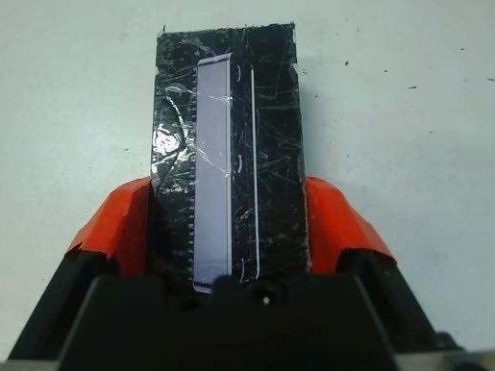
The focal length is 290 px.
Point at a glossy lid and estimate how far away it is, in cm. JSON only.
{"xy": [228, 152], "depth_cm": 11.8}
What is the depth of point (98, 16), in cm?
18.9
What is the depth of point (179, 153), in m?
0.12
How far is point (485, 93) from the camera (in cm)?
15.1
